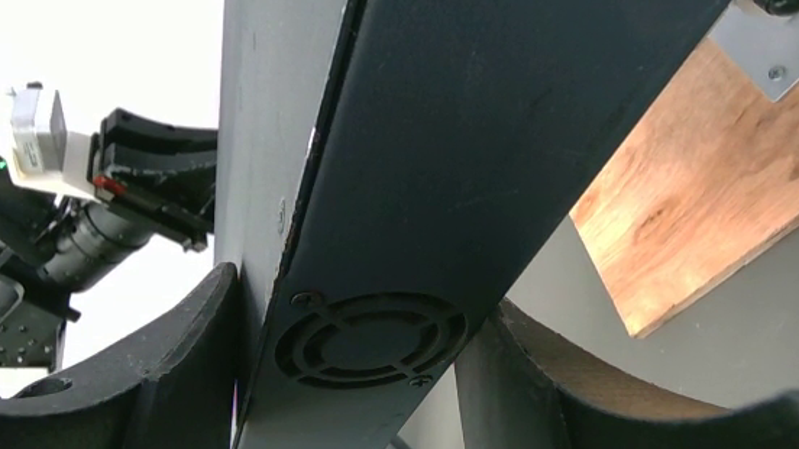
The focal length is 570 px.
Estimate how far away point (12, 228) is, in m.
0.400
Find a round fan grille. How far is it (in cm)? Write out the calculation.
Pixel: (368, 339)
Edge pixels: (276, 351), (464, 331)
Span in the image = sqrt((464 - 276)**2 + (351 - 331)**2) = 189 px
Real span ~ 3.6 cm
Distance from the camera = focal length * real span / span in the image = 570 * 3.6 / 189 = 10.9 cm
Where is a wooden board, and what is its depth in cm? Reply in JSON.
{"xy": [723, 168], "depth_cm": 34.9}
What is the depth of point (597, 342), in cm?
44.6
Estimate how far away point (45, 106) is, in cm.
34.3
